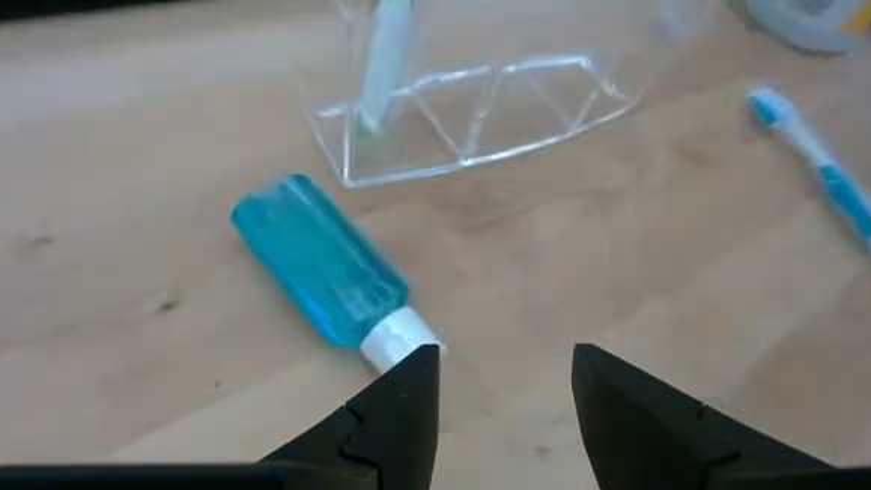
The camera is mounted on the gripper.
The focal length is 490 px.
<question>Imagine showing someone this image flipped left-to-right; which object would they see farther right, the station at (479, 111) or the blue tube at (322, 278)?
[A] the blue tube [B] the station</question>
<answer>[A] the blue tube</answer>
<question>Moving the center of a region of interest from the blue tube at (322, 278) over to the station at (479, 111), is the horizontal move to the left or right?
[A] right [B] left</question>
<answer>[A] right</answer>
